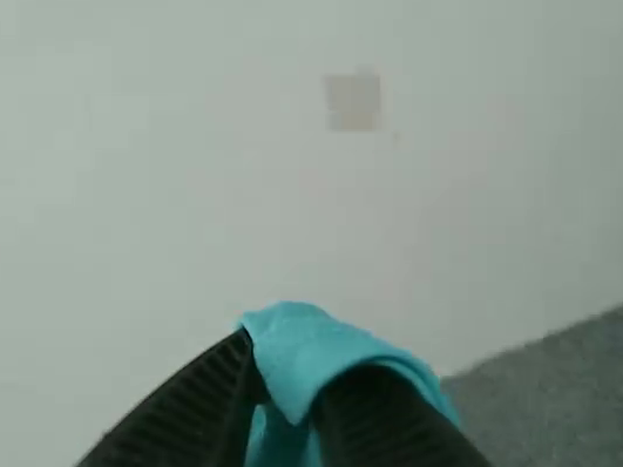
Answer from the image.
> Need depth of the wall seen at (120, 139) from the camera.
Approximately 46.8 cm.
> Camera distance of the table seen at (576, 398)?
Approximately 56.1 cm.
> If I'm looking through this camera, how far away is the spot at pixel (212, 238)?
Estimated at 50.8 cm.
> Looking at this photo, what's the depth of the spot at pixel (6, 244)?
46.3 cm, roughly.
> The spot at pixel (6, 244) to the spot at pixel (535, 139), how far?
It comes to 52.9 cm.
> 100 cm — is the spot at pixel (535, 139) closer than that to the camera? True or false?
true
